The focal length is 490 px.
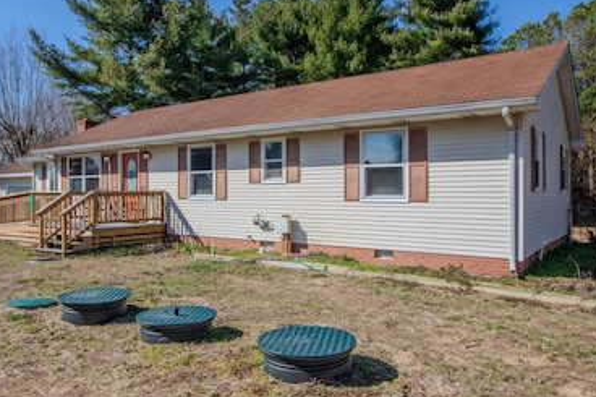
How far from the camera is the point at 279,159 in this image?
37.1ft

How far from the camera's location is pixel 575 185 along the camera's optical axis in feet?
93.1

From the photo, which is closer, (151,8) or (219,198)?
(219,198)

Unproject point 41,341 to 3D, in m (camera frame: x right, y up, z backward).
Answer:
(-2.77, -1.53, -5.00)

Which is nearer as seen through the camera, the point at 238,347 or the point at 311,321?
the point at 238,347

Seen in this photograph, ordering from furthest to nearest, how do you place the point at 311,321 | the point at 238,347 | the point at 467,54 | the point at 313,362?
1. the point at 467,54
2. the point at 311,321
3. the point at 238,347
4. the point at 313,362

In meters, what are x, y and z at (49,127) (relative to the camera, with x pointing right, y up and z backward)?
(-17.18, 4.92, -31.59)

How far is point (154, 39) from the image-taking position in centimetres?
2568

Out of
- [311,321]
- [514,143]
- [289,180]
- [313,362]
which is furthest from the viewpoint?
[289,180]

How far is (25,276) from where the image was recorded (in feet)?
28.5

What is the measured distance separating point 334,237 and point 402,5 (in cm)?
2101

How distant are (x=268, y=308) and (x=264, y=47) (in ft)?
73.6

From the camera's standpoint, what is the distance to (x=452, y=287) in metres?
8.13

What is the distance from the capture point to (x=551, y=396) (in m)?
4.16

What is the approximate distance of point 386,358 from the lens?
4.80 metres

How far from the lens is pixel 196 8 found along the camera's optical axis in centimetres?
2512

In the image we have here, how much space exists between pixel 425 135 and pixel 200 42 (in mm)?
18690

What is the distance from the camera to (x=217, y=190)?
40.3 feet

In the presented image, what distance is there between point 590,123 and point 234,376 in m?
30.1

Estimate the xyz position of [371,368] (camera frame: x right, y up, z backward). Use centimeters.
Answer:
(63, -151, -452)

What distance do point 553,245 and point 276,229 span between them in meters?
6.54

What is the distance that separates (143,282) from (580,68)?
101ft

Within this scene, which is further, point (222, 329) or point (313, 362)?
point (222, 329)
